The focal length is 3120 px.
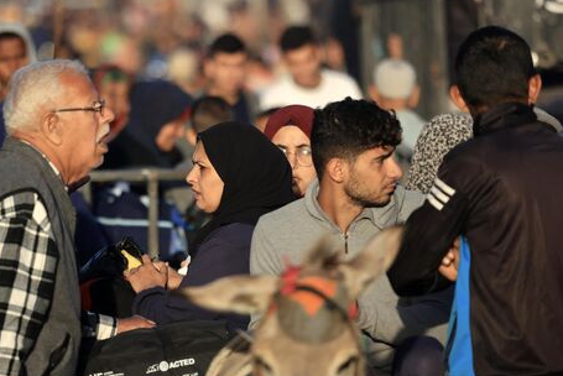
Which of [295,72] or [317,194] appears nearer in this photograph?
[317,194]

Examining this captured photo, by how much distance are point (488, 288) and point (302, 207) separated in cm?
203

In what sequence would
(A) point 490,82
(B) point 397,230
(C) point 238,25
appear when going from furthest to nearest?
1. (C) point 238,25
2. (A) point 490,82
3. (B) point 397,230

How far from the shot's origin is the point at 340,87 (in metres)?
27.2

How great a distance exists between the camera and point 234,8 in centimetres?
5286

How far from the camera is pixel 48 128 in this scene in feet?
39.8

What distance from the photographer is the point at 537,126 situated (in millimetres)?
11653

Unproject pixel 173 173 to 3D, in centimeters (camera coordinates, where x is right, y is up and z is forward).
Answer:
(-75, 10, 2175)

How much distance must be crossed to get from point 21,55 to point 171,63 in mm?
24725

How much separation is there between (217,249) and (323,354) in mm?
4457

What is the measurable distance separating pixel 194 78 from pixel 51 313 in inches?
1190

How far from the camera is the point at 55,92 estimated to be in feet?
40.1

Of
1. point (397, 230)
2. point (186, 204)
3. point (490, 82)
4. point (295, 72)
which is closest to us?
point (397, 230)

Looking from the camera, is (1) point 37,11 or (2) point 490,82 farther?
(1) point 37,11

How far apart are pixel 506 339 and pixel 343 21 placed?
2102 cm

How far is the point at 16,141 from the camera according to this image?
12.0 meters

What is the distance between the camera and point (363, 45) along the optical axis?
2925 centimetres

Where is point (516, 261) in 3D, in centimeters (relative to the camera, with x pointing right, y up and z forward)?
(85, -26, 1124)

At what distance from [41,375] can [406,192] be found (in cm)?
272

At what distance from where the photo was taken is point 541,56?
78.7 feet

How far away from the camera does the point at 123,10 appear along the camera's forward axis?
2752 inches

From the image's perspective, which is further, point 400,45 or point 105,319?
point 400,45

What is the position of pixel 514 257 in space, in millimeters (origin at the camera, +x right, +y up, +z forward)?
(837, -252, 11238)
